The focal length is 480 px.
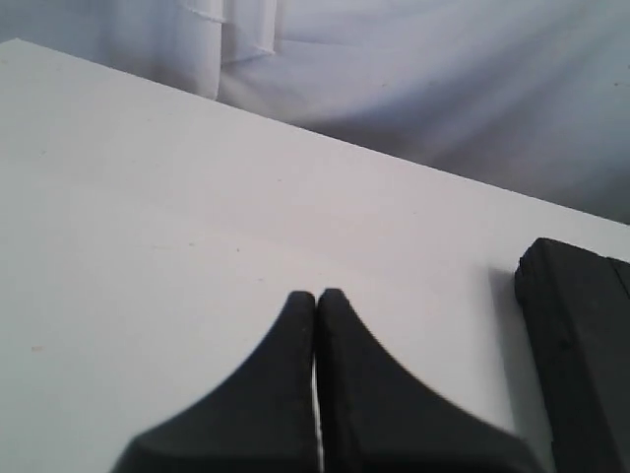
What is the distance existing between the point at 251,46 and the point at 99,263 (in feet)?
1.77

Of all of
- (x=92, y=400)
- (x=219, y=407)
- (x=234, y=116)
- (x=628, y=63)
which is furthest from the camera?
(x=628, y=63)

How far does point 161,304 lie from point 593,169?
77.4 cm

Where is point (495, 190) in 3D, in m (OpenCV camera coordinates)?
(0.241, -0.031, 0.642)

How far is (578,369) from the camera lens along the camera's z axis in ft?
1.13

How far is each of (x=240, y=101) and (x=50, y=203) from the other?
0.49m

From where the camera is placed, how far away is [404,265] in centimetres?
47.8

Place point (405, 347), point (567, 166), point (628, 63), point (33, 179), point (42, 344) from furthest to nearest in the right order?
point (567, 166)
point (628, 63)
point (33, 179)
point (405, 347)
point (42, 344)

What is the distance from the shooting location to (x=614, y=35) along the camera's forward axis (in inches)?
28.46

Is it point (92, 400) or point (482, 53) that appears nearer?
point (92, 400)

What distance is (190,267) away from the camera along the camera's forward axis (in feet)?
1.36

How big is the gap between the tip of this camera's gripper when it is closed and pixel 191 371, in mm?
247

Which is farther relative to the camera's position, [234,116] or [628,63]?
[628,63]

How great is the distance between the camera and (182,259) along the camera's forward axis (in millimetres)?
420

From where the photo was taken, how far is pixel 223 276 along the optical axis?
16.34 inches

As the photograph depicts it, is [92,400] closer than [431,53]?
Yes

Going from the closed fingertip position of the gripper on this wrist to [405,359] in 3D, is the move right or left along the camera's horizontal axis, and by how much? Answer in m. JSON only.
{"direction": "right", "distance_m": 0.071}

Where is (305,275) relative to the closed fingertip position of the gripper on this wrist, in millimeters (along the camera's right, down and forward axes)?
(-8, 23, 317)

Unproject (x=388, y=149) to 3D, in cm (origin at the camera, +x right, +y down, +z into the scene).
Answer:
(13.6, -11.8, 87.5)

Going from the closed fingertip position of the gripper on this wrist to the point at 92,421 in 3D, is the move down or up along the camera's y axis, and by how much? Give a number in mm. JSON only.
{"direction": "down", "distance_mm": 94}

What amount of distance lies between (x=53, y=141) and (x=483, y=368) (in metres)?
0.47

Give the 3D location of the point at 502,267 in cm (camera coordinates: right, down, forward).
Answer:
(19.8, 5.5, 50.9)

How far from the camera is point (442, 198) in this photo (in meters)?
0.60

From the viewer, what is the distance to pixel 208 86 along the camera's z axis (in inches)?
32.55

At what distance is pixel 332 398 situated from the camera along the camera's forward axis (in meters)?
0.08

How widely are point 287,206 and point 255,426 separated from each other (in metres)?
0.46

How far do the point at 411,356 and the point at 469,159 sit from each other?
55.9 centimetres
